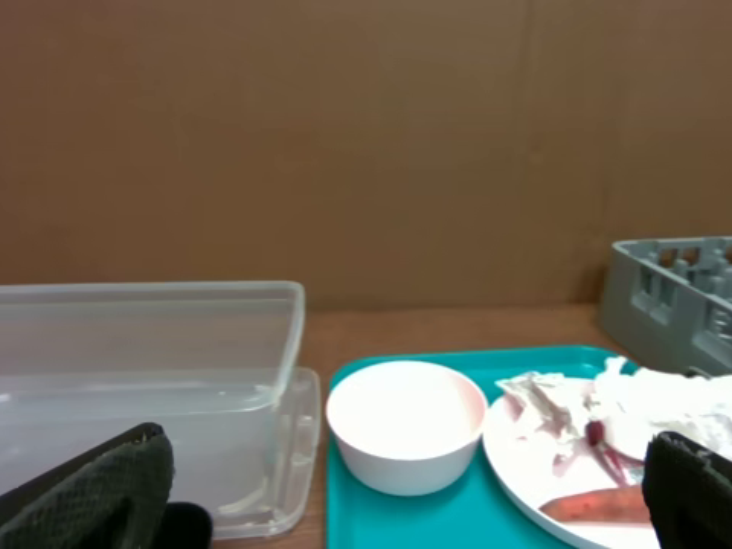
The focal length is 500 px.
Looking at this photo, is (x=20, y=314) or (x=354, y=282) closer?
(x=20, y=314)

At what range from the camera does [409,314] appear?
630 mm

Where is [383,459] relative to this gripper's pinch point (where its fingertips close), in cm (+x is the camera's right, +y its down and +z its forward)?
(0.4, 8.5, 22.1)

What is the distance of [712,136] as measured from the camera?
57.4 cm

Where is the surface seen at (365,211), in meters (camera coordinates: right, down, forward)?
(0.000, -0.076, 0.601)

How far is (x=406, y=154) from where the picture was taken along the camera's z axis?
57.6cm

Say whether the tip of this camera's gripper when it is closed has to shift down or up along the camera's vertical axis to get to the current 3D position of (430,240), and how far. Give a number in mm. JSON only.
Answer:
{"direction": "up", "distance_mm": 77}

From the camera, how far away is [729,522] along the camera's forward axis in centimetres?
6.7

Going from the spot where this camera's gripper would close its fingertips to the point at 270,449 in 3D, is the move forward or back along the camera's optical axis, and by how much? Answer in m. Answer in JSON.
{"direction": "forward", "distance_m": 0.213}

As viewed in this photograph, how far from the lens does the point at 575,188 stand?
0.594 meters

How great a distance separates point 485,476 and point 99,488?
1.094 feet

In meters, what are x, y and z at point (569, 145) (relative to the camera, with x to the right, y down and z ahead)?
(0.244, -0.154, 0.573)

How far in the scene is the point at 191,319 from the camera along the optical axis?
0.450 metres

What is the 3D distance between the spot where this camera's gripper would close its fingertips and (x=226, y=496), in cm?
25.6

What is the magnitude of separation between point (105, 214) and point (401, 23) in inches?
15.91

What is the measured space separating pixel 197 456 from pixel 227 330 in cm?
17.2

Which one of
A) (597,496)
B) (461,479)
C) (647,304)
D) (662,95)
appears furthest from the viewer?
(662,95)

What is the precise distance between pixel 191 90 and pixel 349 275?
10.78 inches

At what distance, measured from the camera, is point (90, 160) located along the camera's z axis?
58.8 centimetres

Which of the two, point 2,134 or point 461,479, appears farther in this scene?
point 2,134

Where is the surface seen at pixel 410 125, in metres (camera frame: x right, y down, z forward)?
(0.052, -0.169, 0.563)

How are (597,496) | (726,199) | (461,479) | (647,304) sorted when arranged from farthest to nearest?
(726,199) > (647,304) > (461,479) > (597,496)

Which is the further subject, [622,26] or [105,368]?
[622,26]

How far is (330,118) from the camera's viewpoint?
56.2 centimetres

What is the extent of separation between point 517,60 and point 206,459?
496 mm

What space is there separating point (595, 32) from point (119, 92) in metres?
0.526

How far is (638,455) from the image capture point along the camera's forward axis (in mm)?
341
